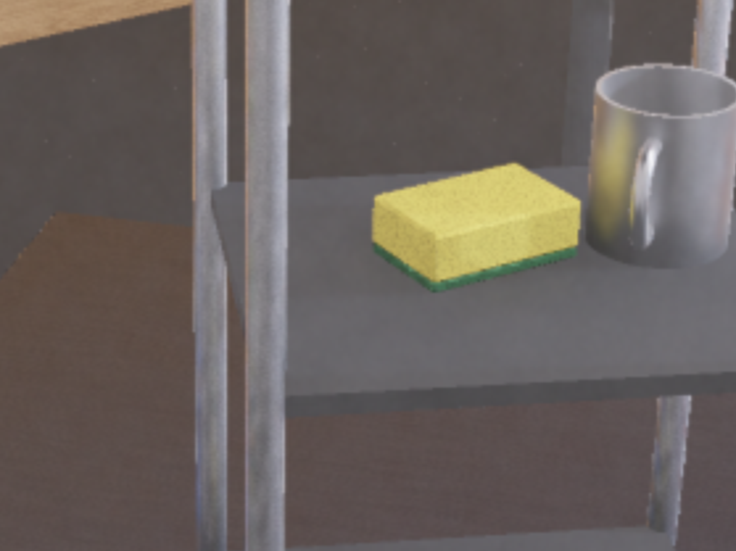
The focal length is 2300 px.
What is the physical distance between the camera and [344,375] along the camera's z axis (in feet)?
3.97

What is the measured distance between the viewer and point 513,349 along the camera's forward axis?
4.079 ft

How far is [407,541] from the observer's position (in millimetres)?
1573

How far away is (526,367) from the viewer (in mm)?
1224

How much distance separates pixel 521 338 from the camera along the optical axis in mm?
1255

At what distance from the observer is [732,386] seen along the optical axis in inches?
48.44

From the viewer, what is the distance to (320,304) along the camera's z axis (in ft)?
4.22
